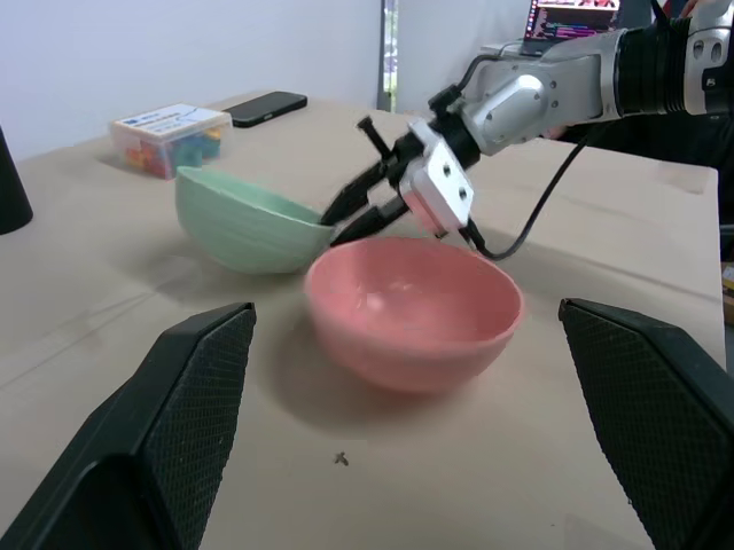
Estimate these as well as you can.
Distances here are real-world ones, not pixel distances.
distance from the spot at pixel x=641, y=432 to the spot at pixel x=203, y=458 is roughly 0.071 m
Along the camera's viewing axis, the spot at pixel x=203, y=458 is 0.072 m out.
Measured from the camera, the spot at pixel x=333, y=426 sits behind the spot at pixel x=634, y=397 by 0.192 m.
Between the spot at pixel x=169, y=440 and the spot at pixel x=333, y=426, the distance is 0.215 m.
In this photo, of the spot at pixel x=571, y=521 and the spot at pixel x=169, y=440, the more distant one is the spot at pixel x=571, y=521.
